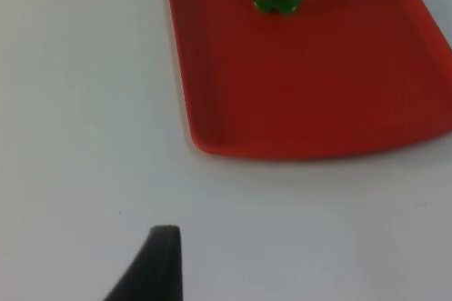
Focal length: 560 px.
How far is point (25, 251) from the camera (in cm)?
42.5
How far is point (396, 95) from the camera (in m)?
0.509
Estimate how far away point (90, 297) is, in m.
0.401
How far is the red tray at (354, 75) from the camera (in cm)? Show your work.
Real size ≈ 25.7 cm
Edges: (177, 46), (425, 6)
Size in the image = sqrt((425 - 177)^2 + (46 - 6)^2) = 251 px
Distance = focal length * real size / size in the image = 560 * 25.7 / 251 = 57.3 cm
